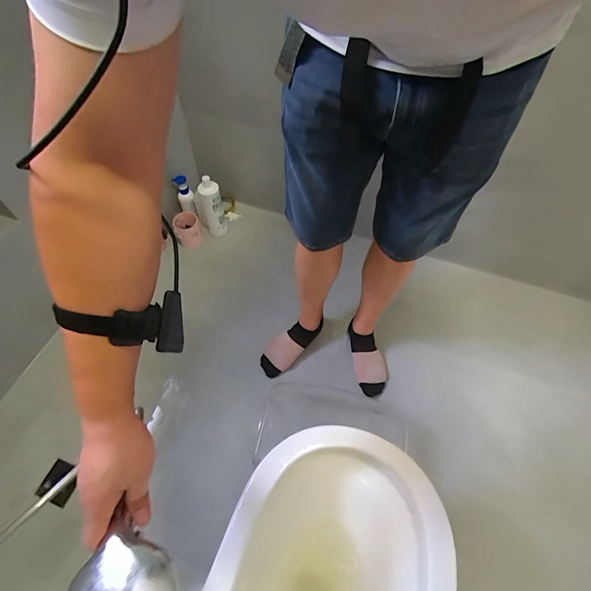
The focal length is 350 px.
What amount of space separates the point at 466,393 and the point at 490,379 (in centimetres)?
11.2

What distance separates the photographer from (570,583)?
917mm

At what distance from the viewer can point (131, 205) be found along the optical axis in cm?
32.7

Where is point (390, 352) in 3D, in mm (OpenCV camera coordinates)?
(315, 191, 1150)

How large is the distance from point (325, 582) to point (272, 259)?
1156 mm

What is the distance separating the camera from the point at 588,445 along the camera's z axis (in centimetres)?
112.2

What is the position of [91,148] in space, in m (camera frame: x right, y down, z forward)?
(-0.165, -0.119, 0.280)

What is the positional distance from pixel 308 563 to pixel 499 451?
27.45 inches

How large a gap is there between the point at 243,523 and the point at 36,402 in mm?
1039

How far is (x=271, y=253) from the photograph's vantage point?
5.157 feet

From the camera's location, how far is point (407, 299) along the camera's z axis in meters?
1.200

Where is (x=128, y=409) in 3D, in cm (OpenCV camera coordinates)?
(-17.9, 12.2, 37.1)

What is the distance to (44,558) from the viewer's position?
0.897m

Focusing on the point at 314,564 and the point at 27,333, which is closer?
the point at 314,564

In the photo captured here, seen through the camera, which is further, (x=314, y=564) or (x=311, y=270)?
(x=311, y=270)

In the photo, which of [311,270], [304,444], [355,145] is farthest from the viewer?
[311,270]

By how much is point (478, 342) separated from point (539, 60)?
0.955 m

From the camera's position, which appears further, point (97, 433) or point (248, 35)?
point (248, 35)

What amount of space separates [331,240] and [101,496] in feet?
1.978

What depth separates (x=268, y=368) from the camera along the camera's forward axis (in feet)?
3.708

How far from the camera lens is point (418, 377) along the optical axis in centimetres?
111.4

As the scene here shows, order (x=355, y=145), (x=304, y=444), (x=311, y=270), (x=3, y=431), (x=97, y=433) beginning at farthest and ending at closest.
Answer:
1. (x=3, y=431)
2. (x=311, y=270)
3. (x=304, y=444)
4. (x=355, y=145)
5. (x=97, y=433)

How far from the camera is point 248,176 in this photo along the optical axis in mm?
1477
